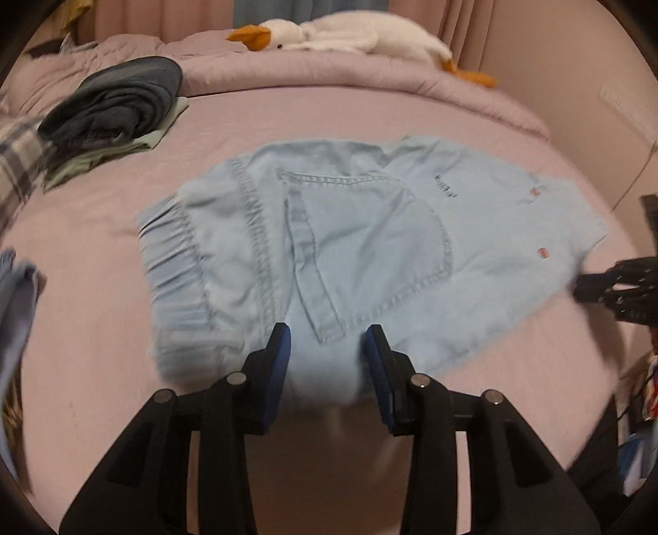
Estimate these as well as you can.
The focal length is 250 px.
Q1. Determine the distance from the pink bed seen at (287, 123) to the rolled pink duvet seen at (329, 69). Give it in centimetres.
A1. about 23.4 centimetres

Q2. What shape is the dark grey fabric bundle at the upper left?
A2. A rounded, folded roll

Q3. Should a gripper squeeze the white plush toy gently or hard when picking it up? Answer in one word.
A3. Gently

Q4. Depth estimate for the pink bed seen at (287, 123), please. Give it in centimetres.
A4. about 26.5 centimetres

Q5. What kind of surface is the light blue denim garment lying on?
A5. It is lying on a bed covered with a pink sheet.

